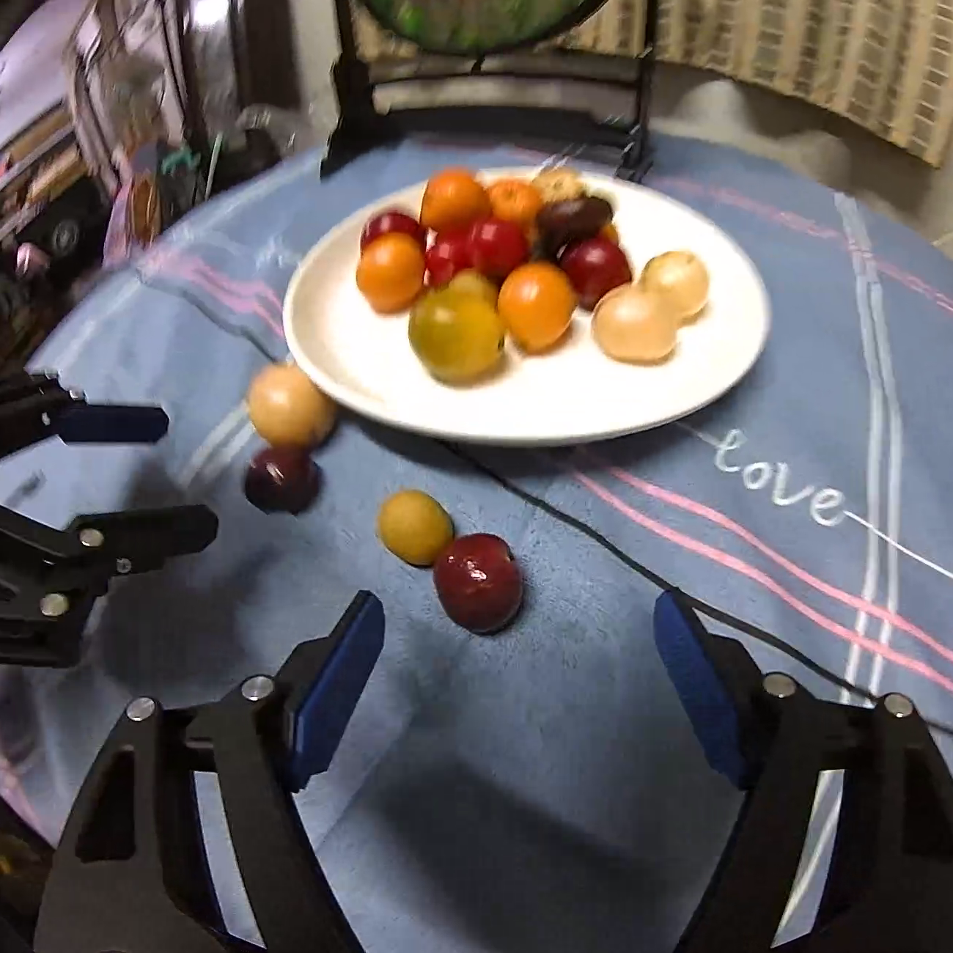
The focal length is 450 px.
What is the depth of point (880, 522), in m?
0.155
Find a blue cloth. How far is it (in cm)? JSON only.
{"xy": [520, 792], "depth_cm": 11.7}
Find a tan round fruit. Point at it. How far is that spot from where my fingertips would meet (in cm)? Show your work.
Where the fingertips would meet: at (524, 602), depth ≈ 12.9 cm
Tan round fruit: at (414, 524), depth ≈ 15.1 cm
Ahead = object depth − fingertip depth = 15.1 − 12.9 = 2.2 cm
Right of the fingertips ≈ -3.8 cm
Down from the fingertips ≈ -2.1 cm
Distance = √(ahead² + right² + down²) = √(2.2² + (-3.8)² + (-2.1)²) = 4.9 cm
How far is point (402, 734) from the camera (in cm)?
12.8
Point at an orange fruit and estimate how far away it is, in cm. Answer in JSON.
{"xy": [536, 299], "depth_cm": 18.9}
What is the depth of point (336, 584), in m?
0.159
